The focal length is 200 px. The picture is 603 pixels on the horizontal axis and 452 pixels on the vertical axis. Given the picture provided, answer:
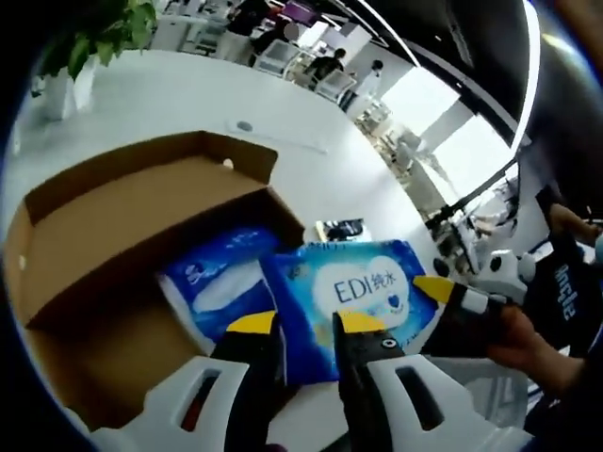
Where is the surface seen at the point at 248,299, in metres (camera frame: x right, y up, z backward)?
(-0.052, -0.064, -0.159)

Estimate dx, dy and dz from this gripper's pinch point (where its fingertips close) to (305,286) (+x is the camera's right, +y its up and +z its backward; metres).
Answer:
(0.001, 0.009, -0.006)

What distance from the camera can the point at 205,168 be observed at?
0.715ft

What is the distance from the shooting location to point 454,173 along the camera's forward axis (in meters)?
3.642

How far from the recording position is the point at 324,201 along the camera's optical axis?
402 millimetres

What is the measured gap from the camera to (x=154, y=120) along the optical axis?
253 mm

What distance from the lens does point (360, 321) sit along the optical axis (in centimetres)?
9.2

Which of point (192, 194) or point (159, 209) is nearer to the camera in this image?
point (159, 209)

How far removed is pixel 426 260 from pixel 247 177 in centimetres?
58.6

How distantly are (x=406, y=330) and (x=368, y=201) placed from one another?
0.409 metres

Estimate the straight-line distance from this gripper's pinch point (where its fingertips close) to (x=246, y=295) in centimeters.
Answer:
6.4

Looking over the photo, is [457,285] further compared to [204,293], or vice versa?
[457,285]

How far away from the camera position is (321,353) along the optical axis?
0.103 meters

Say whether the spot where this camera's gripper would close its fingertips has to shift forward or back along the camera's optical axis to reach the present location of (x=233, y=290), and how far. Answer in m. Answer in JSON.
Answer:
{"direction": "forward", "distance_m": 0.033}

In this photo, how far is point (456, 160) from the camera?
3.562 m

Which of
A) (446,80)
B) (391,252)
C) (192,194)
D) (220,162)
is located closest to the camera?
(192,194)

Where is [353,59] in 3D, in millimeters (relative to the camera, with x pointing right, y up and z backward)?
(1349, 4940, -4319)

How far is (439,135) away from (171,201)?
5.374m

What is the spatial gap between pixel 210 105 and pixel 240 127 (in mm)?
107

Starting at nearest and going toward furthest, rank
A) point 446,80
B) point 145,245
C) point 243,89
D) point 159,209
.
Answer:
point 145,245
point 159,209
point 243,89
point 446,80

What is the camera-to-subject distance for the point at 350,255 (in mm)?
165

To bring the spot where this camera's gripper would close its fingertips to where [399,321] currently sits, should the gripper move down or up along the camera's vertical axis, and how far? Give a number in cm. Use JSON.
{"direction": "down", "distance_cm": 3.6}

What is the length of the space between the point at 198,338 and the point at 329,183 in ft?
1.318

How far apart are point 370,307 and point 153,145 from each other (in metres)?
0.306

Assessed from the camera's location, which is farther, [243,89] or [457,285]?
[243,89]

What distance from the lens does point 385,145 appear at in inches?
154.53

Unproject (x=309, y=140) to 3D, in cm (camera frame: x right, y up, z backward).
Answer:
(0.3, 23.6, -52.4)
